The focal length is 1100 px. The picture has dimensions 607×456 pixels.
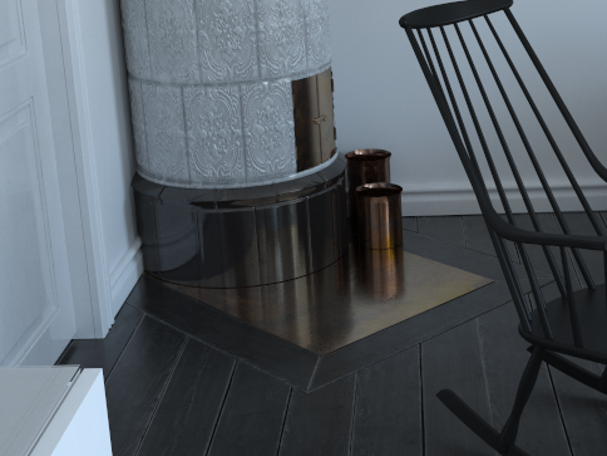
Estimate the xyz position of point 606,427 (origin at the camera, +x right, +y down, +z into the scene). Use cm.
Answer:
(73, 48, 268)

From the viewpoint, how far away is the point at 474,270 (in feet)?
12.1

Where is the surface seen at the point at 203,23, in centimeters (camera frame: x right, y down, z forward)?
(-31, -64, 342)

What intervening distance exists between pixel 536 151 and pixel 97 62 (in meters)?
1.70

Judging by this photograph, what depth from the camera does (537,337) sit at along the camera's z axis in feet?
7.80

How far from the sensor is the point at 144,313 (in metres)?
3.53

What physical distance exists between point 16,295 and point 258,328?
2.55ft

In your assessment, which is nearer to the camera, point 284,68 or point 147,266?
point 284,68

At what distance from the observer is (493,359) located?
3063mm

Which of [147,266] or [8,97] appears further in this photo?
[147,266]

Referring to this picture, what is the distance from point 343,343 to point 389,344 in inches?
5.3

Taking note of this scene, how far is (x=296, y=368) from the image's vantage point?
3091 millimetres

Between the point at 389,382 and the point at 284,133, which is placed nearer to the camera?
the point at 389,382

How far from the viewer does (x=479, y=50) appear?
404 centimetres

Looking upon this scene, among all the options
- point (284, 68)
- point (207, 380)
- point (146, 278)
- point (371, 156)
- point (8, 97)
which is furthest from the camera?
point (371, 156)

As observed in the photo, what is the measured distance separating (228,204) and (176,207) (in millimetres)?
185

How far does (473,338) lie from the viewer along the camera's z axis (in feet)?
10.5

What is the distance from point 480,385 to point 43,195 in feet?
4.27

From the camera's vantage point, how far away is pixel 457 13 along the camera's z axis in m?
2.64

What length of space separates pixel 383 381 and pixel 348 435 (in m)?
0.29

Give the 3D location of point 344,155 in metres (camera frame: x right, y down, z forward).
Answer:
(0.16, -0.28, 4.23)

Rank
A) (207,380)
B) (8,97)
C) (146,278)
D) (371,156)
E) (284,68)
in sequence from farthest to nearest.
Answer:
(371,156) → (146,278) → (284,68) → (207,380) → (8,97)

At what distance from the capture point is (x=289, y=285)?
3663 millimetres
